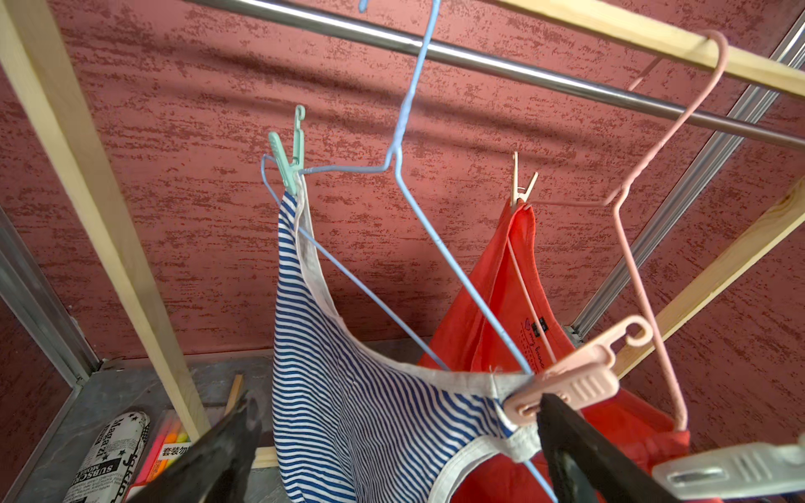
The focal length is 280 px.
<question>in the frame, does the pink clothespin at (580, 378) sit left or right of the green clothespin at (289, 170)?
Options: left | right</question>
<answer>right</answer>
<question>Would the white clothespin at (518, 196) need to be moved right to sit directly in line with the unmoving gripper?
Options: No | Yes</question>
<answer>No</answer>
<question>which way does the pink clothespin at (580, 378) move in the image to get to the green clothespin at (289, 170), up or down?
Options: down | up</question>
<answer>up</answer>
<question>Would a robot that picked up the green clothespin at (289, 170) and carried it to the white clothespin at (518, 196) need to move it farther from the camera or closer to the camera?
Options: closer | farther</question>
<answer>farther</answer>
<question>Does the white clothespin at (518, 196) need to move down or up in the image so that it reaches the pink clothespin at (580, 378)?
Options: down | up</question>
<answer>down</answer>
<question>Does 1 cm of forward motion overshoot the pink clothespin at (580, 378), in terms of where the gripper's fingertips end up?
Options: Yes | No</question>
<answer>No</answer>
